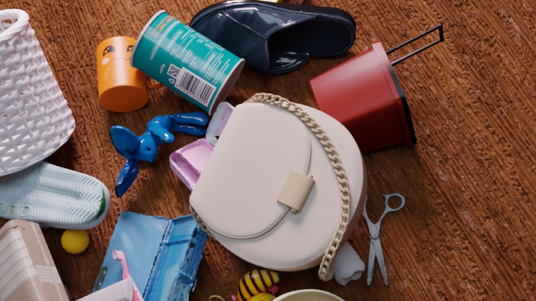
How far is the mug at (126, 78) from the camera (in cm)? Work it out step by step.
Opposite edges: (127, 36), (127, 112)
Physical span ≈ 12.2 cm
Apparent span = 112 - 36 = 76 px
Focal length ≈ 690 px
Distance from the camera = focal length · physical span / apparent span = 690 · 12.2 / 76 = 110.8 cm
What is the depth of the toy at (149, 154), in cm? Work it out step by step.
Opposite edges: (115, 187), (208, 118)
Physical span ≈ 17.4 cm
Apparent span = √((208 - 115)² + (187 - 118)²) = 116 px
Distance from the camera = focal length · physical span / apparent span = 690 · 17.4 / 116 = 103.5 cm
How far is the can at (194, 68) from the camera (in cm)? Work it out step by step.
Opposite edges: (140, 32), (231, 89)
Physical span ≈ 16.4 cm
Apparent span = √((231 - 140)² + (89 - 32)²) = 107 px
Distance from the camera = focal length · physical span / apparent span = 690 · 16.4 / 107 = 105.8 cm
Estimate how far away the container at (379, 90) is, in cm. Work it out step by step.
Opposite edges: (311, 79), (442, 41)
Physical span ≈ 19.2 cm
Apparent span = √((442 - 311)² + (79 - 41)²) = 136 px
Distance from the camera = focal length · physical span / apparent span = 690 · 19.2 / 136 = 97.4 cm
